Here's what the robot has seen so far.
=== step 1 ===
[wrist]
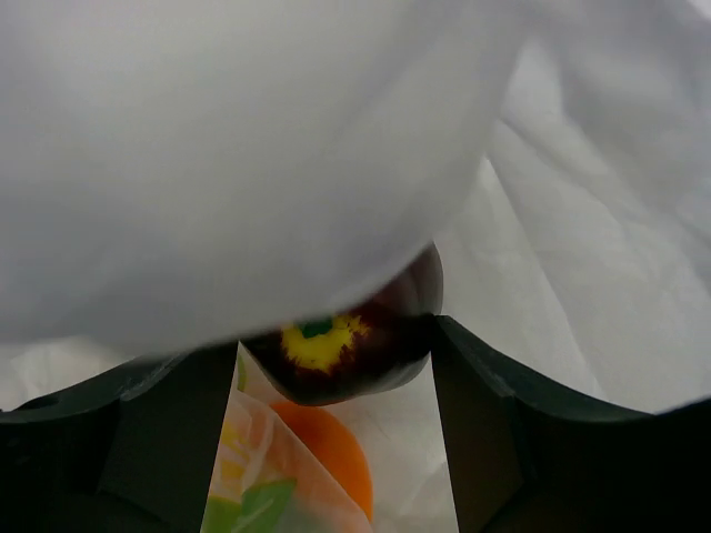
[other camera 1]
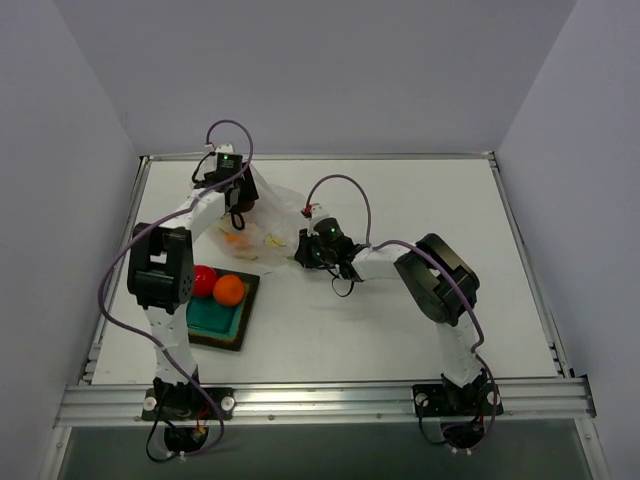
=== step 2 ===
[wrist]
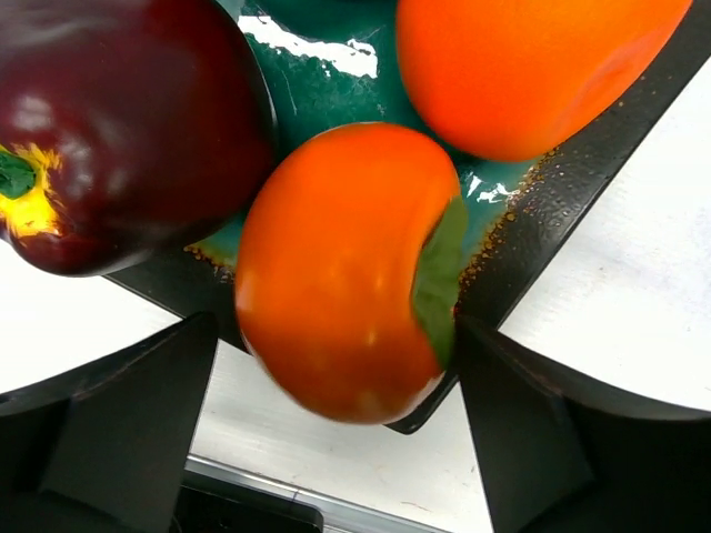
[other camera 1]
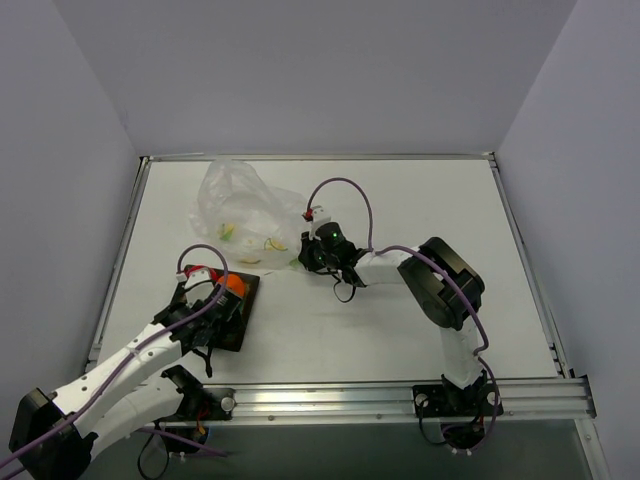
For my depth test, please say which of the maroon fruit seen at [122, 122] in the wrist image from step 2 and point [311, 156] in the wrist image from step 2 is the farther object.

That would be point [311, 156] in the wrist image from step 2.

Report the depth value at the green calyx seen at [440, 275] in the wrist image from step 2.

Close to 11.8 centimeters.

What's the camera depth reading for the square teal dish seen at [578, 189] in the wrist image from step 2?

The depth is 15.6 centimeters.

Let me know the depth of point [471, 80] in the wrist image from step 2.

I'd estimate 10.4 centimeters.

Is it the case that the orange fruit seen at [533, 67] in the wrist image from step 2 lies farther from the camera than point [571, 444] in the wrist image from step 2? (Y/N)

Y

